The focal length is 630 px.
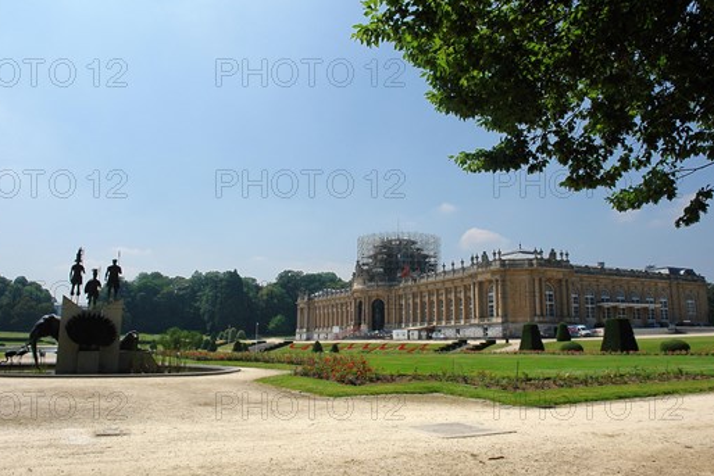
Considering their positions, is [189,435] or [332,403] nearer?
[189,435]

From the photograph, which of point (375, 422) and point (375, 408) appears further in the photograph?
point (375, 408)

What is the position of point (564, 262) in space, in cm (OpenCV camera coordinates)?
(2607, 312, 7921)

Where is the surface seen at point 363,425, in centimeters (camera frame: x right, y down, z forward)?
(10, 301, 1018)

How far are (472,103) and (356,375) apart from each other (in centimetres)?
1201

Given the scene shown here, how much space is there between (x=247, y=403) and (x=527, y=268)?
67.0 meters

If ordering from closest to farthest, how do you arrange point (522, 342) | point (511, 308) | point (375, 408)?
1. point (375, 408)
2. point (522, 342)
3. point (511, 308)

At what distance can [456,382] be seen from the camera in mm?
16988

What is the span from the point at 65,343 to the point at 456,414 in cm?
1592

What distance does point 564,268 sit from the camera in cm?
7848

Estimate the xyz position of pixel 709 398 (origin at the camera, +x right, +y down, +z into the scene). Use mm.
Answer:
(7544, 3448, 13621)

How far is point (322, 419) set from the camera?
36.1ft

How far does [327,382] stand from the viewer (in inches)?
698

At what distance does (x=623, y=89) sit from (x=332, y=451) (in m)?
5.74

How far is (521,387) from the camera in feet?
49.7

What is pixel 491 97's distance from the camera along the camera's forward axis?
706 centimetres

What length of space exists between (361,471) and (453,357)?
29179mm

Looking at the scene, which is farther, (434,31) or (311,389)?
(311,389)

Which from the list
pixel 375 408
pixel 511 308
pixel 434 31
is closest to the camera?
pixel 434 31

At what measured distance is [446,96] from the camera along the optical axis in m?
7.43

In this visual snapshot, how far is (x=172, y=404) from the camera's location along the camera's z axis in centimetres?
1329

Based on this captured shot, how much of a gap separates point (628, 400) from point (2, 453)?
11658mm

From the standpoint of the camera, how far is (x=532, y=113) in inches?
291
